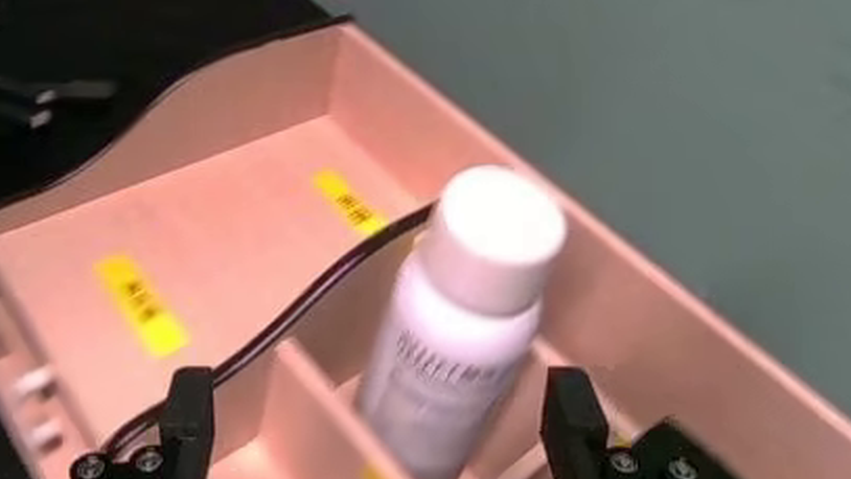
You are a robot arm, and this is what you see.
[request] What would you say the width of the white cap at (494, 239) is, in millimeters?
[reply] about 33 mm
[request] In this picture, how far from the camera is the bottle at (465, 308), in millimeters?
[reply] about 222 mm
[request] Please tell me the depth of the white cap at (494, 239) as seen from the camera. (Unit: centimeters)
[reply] about 21.1 cm
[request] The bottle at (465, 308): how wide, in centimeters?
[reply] about 4.0 cm
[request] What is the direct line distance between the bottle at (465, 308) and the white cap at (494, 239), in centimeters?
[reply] about 2.4 cm
